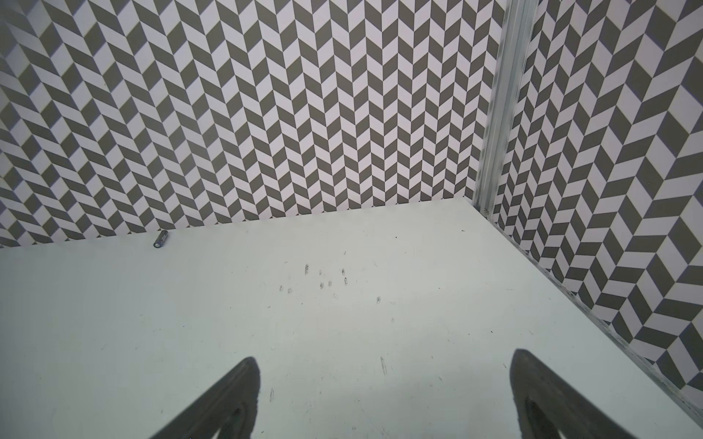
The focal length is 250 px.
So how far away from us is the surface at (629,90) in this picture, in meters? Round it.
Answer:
0.26 m
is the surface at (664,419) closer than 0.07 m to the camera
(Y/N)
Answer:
N
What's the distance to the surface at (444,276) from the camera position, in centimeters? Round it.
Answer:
31 cm
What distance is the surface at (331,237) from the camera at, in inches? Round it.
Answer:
16 in
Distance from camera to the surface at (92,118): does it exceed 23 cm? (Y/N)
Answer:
Y
